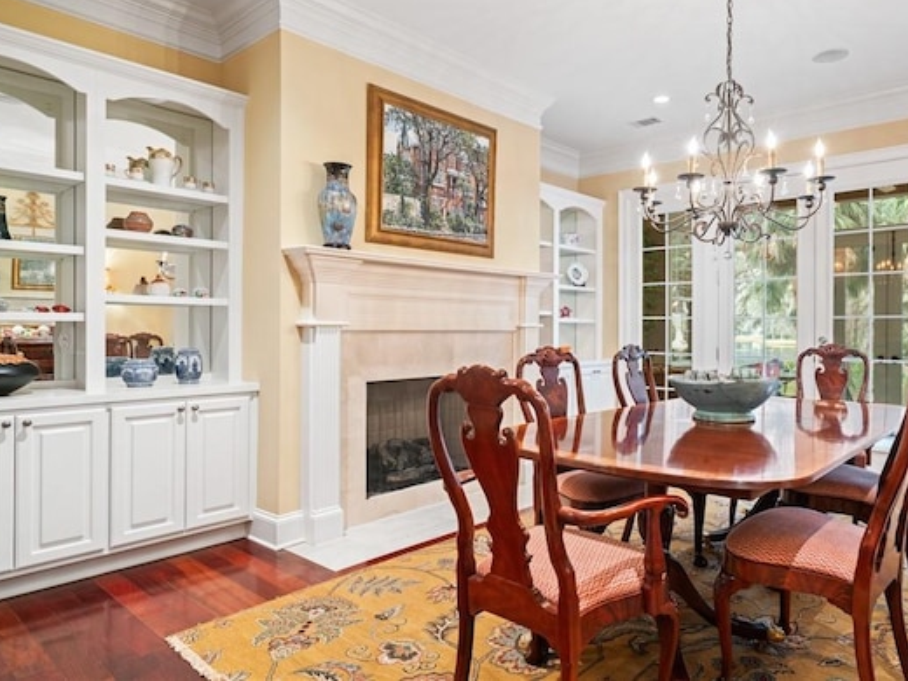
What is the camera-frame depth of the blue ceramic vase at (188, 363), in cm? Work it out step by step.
Edges: (188, 347), (188, 383)
True span across the view ≈ 18.5 cm
Span in the image = 383 − 347 = 36 px
Focal length ≈ 630 px
Distance from the camera = focal length × true span / span in the image = 630 × 18.5 / 36 = 323.8 cm
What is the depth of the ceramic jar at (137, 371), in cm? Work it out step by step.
Edges: (120, 373), (158, 373)
True span across the view ≈ 18.8 cm
Span in the image = 158 − 120 = 38 px
Distance from the camera = focal length × true span / span in the image = 630 × 18.8 / 38 = 311.7 cm
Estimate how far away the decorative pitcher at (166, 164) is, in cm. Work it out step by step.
Edges: (163, 147), (163, 185)
True span across the view ≈ 19.8 cm
Span in the image = 185 − 147 = 38 px
Distance from the camera = focal length × true span / span in the image = 630 × 19.8 / 38 = 328.3 cm
